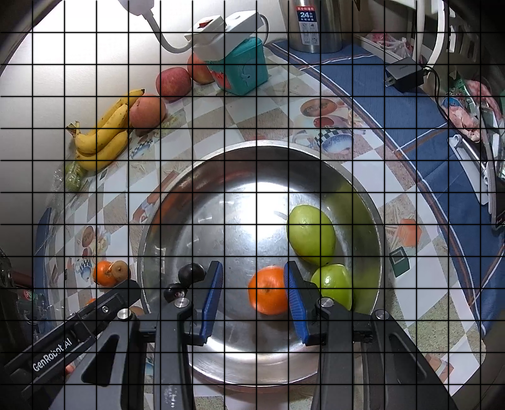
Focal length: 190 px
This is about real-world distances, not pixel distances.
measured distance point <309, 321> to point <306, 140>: 196 mm.
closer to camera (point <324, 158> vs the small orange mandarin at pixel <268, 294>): The small orange mandarin at pixel <268, 294>.
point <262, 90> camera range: 262 mm.
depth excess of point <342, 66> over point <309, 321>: 177 mm.
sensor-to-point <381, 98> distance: 204 mm.
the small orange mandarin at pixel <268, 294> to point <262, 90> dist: 290 mm.
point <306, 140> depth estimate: 208 mm.
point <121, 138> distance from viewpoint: 291 mm.
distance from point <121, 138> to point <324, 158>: 358 mm.
